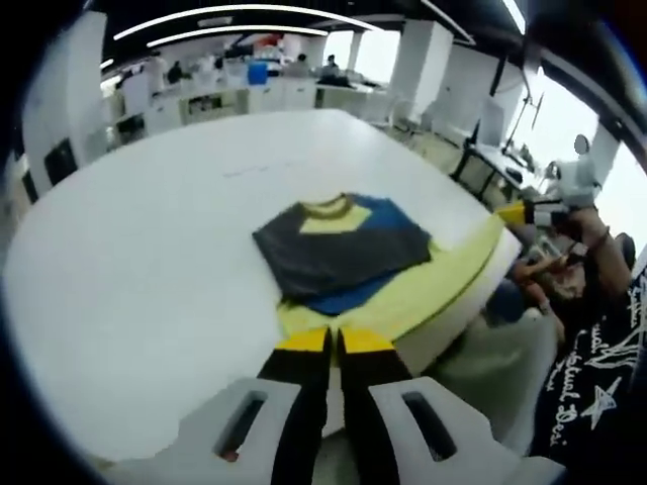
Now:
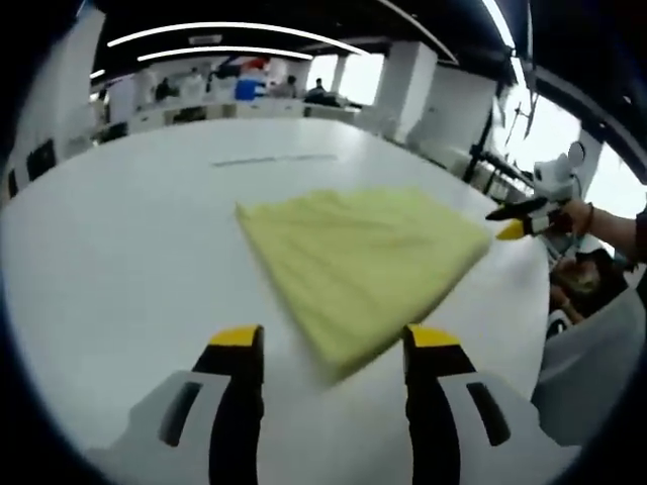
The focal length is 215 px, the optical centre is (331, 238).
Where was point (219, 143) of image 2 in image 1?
[229, 151]
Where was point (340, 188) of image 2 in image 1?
[314, 194]
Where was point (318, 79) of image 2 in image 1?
[331, 56]
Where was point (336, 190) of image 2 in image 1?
[309, 197]
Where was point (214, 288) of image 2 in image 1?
[226, 266]
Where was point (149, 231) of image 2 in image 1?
[185, 233]
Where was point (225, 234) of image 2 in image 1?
[233, 235]
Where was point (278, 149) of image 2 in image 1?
[275, 155]
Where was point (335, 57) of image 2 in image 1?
[350, 33]
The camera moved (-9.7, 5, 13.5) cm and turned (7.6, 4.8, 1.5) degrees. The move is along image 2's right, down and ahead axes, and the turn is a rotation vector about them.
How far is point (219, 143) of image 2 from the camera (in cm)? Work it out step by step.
Same point in image 1: (229, 151)
Lens distortion: too large to triangulate
Depth by eye: about 45.4 cm
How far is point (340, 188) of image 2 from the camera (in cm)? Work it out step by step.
Same point in image 1: (314, 194)
Lens distortion: small
Corrected for the turn = (314, 194) rotated by (-7.6, -4.8, -1.5) degrees = (295, 223)
Shift in x = 295 - 340 = -45 px
Pixels from centre = 295 - 331 = -36 px
Depth = (focal length * move right - pixels from centre * move ahead) / shift = (215 * (-9.7) - (-36) * 13.5) / (-45) = (-2085.5 - (-486)) / (-45) = -1599.5 / (-45) = 35.5 cm
